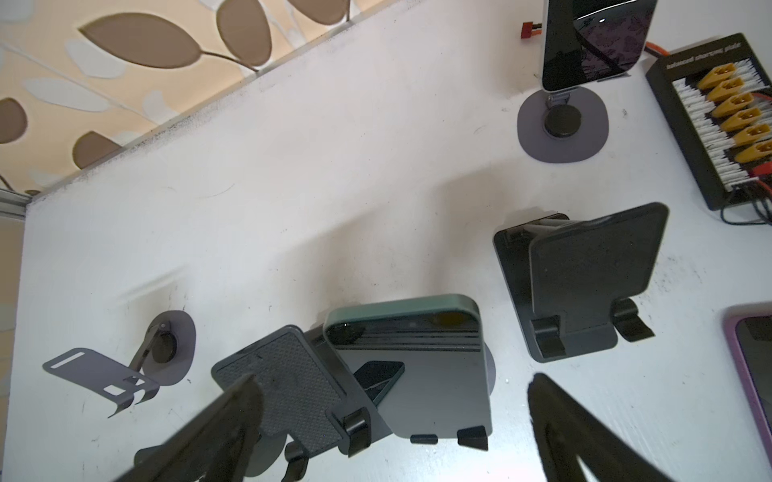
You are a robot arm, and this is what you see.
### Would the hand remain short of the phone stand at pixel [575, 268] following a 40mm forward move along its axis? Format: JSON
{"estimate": true}

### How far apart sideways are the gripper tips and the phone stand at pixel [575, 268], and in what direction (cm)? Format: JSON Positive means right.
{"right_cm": 10.6}

